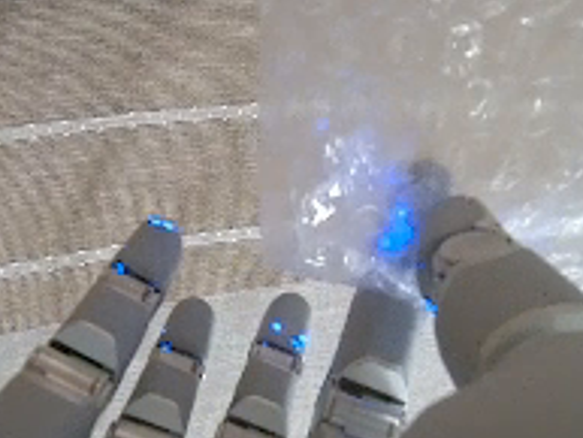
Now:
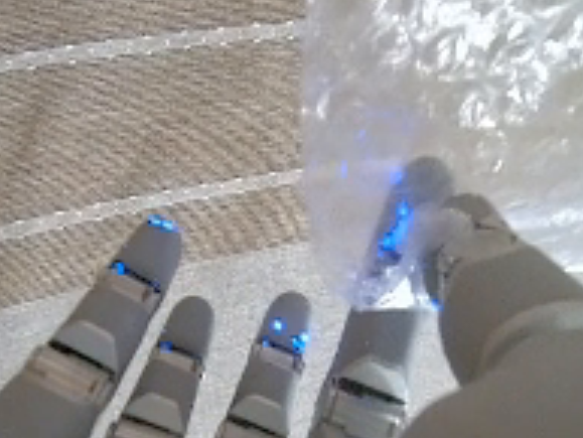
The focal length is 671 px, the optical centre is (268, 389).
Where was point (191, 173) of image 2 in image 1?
[224, 220]
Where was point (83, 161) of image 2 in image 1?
[135, 206]
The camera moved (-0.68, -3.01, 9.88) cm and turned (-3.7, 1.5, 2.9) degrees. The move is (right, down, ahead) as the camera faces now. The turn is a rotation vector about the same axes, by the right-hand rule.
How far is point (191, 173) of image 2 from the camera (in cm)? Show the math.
Same point in image 1: (224, 220)
Lens distortion: small, but non-square pixels can throw off triangulation
Depth ≈ 55.8 cm
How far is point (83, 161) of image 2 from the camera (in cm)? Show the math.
Same point in image 1: (135, 206)
Lens distortion: small, but non-square pixels can throw off triangulation
Depth ≈ 52.7 cm
